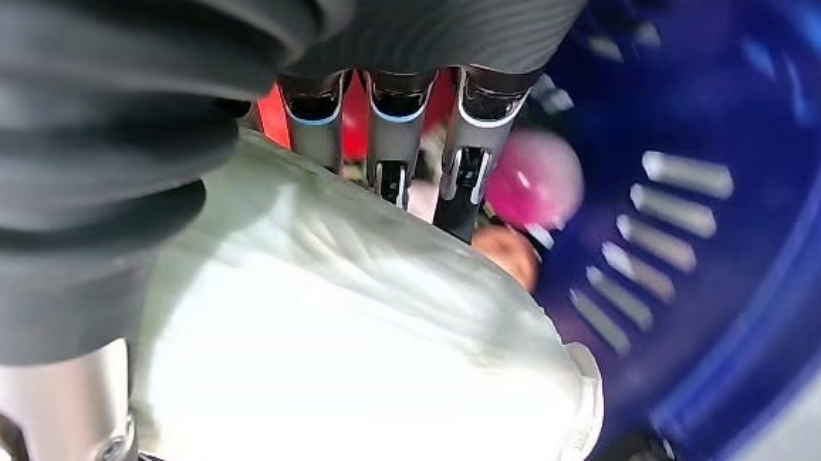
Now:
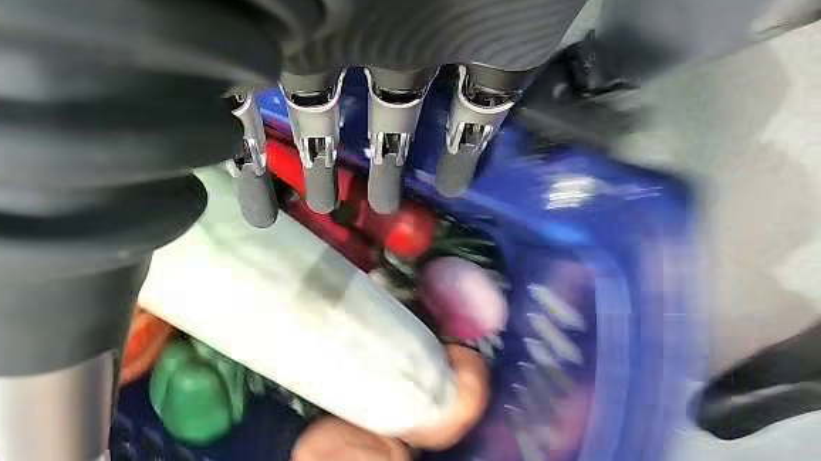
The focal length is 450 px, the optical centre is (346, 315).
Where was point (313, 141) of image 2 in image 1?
moved
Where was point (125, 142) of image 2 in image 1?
on the gripper
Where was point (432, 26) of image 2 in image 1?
on the gripper
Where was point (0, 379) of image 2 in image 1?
on the gripper
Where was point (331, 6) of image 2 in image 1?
on the gripper
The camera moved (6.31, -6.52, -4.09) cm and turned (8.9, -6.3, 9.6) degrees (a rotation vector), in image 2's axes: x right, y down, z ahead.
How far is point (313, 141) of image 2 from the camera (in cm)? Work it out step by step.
Match in image 1: it moved, so can't triangulate
Depth by eye ≈ 14.1 cm
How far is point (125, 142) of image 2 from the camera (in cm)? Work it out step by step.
Match in image 1: it moves with the camera, so can't triangulate
Depth by eye ≈ 4.9 cm
